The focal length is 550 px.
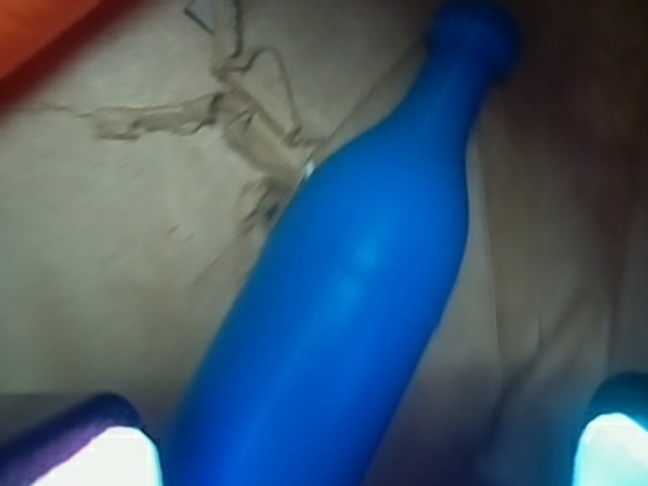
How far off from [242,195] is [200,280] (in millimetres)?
17

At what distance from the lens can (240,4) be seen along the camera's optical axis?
9.6 cm

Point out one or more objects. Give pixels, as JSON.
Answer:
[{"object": "blue bottle", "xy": [338, 311]}]

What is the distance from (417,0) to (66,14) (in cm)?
6.1

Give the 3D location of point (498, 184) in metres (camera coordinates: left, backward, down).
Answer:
(-0.033, -0.102, -0.011)

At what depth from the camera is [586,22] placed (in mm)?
99

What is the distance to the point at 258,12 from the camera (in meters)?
0.10

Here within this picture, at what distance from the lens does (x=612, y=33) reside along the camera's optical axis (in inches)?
3.92

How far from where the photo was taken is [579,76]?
0.329 ft

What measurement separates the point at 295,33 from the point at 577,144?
0.06 metres

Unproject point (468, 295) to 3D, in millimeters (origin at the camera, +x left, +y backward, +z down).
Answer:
(-27, -103, 10)

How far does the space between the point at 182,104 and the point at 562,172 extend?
0.07 meters

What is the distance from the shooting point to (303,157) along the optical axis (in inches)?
3.80

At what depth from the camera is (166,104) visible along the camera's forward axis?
9.6cm

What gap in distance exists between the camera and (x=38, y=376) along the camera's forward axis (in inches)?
3.69
